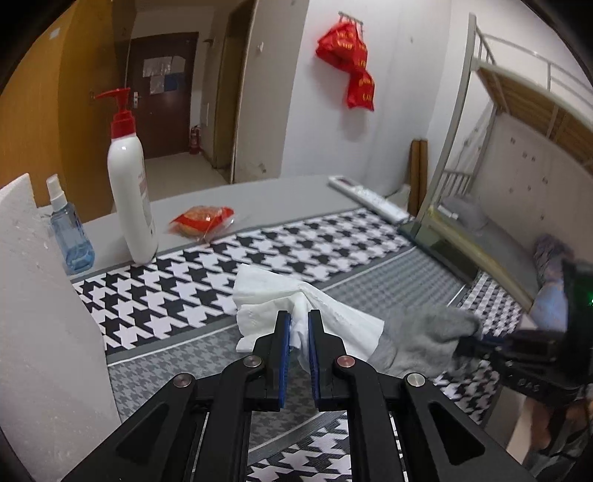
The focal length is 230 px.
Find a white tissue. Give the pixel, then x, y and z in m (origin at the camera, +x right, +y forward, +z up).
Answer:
[266,297], at (-0.018, 0.128, -0.022)

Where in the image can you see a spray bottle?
(70, 230)

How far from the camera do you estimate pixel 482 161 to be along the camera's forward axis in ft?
4.615

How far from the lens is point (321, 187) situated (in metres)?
0.464

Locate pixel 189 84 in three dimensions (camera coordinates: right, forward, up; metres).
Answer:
(-1.600, 2.345, 2.555)

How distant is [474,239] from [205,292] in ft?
4.581

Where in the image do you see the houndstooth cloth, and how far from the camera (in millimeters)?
[207, 271], 237 millimeters

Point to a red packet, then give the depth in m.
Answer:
(201, 221), 0.271 m

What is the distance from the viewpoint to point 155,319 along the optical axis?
0.586 feet

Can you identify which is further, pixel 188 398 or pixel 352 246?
pixel 352 246

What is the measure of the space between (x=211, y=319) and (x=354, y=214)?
29.9cm

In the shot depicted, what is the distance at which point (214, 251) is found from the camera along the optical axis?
26.3 centimetres

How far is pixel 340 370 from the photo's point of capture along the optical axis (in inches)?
2.81

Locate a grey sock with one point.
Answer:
(426,341)

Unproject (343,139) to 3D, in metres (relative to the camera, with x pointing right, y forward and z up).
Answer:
(0.305, 1.365, 0.793)

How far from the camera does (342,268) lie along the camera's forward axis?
0.274m

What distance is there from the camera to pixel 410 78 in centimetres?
125.2

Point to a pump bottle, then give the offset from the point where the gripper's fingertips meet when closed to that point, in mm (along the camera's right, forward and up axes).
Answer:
[129,193], offset (-165, 42, 99)

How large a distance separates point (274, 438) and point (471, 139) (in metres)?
2.392

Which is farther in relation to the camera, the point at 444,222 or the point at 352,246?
the point at 444,222

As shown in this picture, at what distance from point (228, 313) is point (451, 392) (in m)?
0.232

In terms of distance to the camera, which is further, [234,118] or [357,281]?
[234,118]

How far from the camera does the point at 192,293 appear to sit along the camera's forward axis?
0.211m
